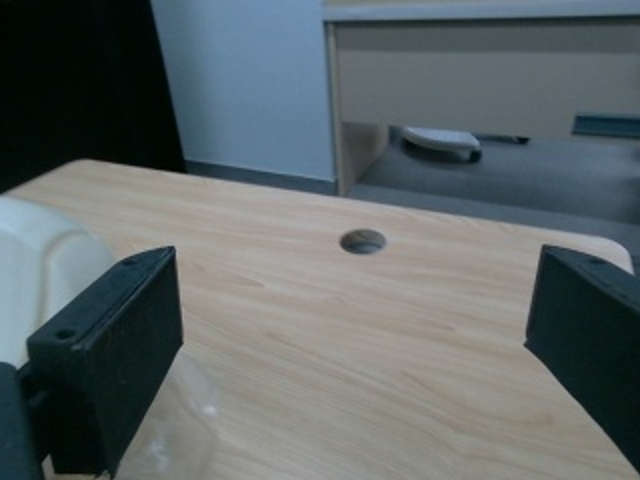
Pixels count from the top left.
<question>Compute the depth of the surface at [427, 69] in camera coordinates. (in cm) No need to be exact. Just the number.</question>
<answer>137</answer>
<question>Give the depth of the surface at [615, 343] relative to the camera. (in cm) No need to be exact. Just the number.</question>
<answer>7</answer>
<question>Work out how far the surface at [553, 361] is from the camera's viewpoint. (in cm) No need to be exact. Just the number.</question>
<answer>9</answer>
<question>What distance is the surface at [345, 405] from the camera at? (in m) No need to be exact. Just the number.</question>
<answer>0.29</answer>
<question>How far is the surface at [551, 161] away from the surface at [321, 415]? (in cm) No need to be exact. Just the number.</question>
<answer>191</answer>
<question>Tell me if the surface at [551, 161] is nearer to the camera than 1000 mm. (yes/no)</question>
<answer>No.</answer>
